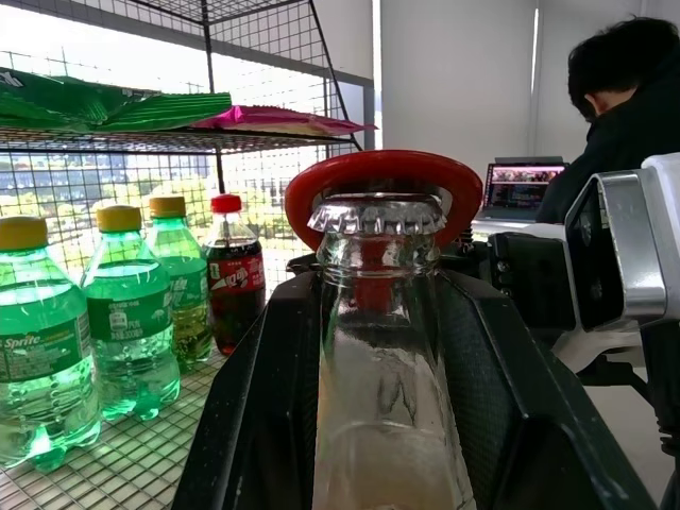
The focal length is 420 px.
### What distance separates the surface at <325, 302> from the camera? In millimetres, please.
Approximately 92 millimetres

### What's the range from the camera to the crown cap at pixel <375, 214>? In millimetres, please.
Approximately 82 millimetres

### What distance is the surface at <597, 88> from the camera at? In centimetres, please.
Approximately 94.1 centimetres

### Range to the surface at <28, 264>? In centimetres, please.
Approximately 24.7 centimetres

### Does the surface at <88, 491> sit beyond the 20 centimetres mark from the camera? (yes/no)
Yes

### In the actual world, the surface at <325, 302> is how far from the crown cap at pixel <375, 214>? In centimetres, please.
Approximately 2.3 centimetres

